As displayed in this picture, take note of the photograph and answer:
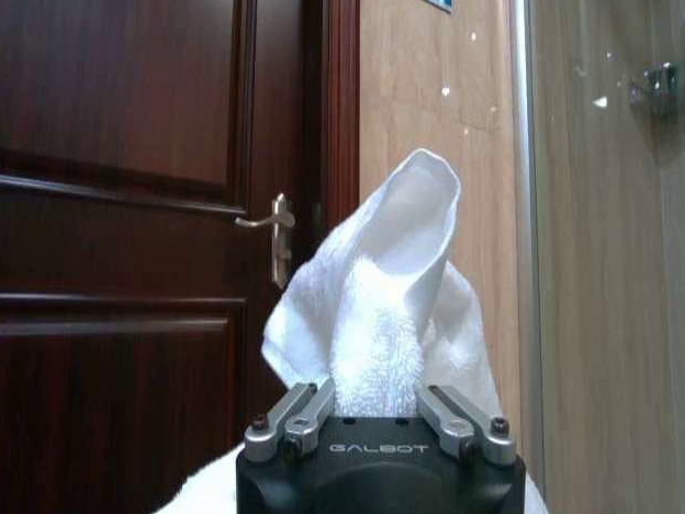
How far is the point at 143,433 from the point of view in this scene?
0.629 metres

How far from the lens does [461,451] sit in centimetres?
12.8

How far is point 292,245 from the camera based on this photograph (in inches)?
29.74

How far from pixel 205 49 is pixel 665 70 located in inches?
60.03

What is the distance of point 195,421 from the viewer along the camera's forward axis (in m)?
0.666

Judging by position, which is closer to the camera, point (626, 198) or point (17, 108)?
point (17, 108)

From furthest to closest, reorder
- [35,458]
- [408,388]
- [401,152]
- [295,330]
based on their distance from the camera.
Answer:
[401,152], [35,458], [295,330], [408,388]

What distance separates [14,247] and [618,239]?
154.7 cm

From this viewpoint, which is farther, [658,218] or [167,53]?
[658,218]

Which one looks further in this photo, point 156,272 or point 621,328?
point 621,328

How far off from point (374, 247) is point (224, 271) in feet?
1.751

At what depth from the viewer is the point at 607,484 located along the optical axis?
3.439 ft

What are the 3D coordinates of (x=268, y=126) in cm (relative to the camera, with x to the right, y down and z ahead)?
(-15.3, -20.2, 74.8)

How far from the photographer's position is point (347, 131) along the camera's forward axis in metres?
0.702

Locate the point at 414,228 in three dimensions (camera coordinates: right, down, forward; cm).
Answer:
(4.6, -1.3, 22.9)

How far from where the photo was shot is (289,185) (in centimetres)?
76.0

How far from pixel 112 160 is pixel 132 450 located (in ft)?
1.233

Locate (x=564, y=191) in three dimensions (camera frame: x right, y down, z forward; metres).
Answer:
(0.644, -0.142, 1.022)

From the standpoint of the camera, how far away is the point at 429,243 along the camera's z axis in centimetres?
22.3

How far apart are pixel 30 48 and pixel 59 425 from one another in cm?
45.1

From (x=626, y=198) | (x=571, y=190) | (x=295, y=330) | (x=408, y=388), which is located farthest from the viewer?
(x=626, y=198)

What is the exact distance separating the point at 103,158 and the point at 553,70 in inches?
44.78

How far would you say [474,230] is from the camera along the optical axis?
86.3cm
